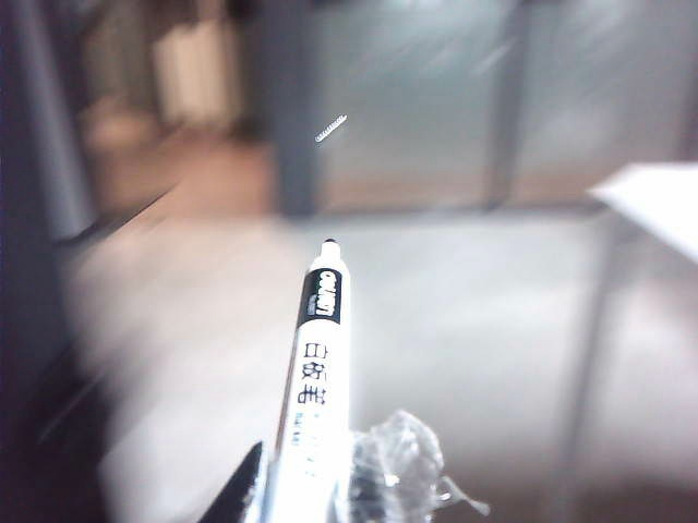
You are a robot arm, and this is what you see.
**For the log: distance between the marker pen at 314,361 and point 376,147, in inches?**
approximately 105.5 in

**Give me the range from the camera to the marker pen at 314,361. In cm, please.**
approximately 11.4 cm

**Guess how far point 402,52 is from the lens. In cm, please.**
approximately 252.5 cm

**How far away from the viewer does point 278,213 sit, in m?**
approximately 2.794 m

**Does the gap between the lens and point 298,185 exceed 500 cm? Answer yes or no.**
no

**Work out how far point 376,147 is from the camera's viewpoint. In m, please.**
approximately 2.713 m

